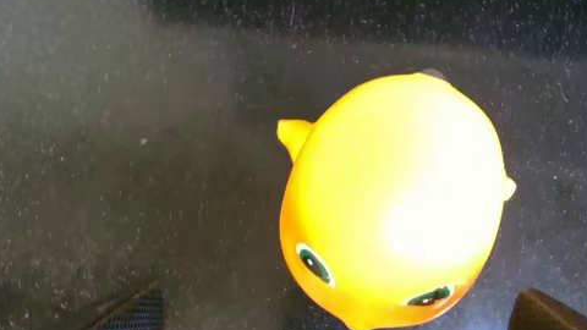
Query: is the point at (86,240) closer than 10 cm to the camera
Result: no
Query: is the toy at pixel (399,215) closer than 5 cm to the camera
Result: no
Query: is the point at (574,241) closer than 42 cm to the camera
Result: yes
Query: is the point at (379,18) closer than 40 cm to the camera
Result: yes
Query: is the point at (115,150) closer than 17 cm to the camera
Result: no
